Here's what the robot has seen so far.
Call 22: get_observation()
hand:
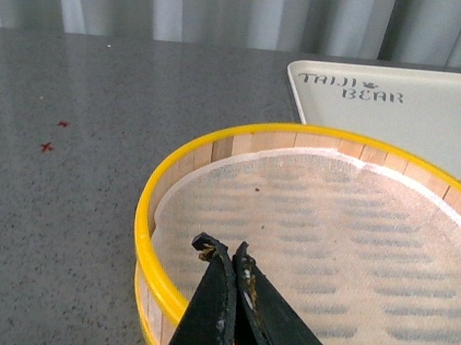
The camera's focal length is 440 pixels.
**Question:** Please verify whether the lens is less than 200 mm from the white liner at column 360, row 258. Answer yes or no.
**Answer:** no

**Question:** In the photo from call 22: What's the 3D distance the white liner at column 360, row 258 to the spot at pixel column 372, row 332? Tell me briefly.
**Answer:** Around 59 mm.

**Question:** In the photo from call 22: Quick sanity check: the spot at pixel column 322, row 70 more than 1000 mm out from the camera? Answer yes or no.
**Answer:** no

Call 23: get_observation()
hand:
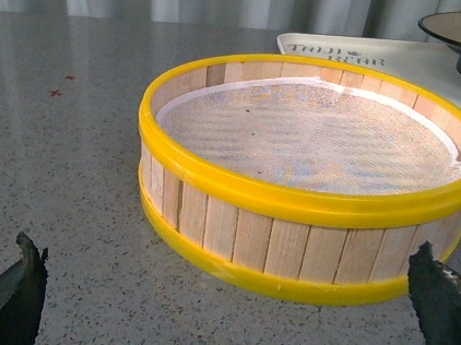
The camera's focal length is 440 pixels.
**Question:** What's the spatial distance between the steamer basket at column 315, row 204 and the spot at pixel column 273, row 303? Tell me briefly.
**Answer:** ~64 mm

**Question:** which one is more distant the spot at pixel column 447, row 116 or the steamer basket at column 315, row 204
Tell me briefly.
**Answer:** The spot at pixel column 447, row 116.

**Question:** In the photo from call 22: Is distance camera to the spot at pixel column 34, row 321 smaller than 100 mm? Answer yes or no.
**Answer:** no

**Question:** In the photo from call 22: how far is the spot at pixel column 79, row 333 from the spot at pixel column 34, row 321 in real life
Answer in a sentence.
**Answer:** It comes to 30 mm.

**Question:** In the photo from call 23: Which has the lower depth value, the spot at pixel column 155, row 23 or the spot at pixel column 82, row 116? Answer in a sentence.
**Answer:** It's the spot at pixel column 82, row 116.

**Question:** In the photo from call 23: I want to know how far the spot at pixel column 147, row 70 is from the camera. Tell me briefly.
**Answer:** Close to 525 mm.

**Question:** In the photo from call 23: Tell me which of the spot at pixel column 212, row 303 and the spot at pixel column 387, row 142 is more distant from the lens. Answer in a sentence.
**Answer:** The spot at pixel column 387, row 142 is the more distant one.

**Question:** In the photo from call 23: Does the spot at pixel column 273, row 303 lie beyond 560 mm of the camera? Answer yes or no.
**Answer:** no

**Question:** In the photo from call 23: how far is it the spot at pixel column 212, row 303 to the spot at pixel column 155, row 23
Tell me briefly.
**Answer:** Best guess: 610 mm.

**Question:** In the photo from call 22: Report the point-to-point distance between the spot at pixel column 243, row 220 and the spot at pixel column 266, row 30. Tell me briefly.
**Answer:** About 465 mm apart.

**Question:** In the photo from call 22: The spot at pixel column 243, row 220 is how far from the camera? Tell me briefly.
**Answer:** 308 mm.

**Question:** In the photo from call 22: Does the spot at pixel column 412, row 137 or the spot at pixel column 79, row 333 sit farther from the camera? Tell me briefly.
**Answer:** The spot at pixel column 412, row 137, by depth.

